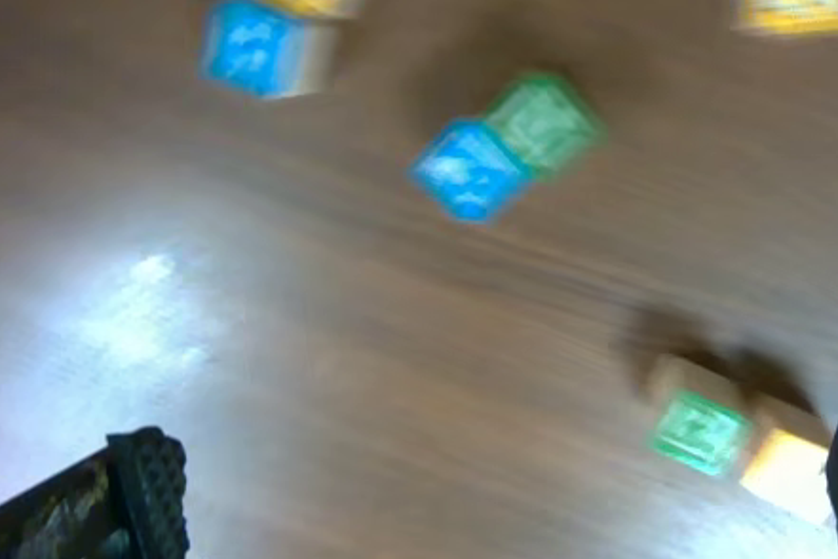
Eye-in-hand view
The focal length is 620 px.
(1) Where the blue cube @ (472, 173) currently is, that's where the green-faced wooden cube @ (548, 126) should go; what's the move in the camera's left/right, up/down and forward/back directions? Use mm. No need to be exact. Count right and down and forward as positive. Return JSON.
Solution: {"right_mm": -28, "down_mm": 16, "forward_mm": 10}
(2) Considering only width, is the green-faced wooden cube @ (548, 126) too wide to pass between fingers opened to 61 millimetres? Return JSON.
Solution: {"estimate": false}
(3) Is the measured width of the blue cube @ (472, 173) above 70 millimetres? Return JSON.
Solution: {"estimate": false}
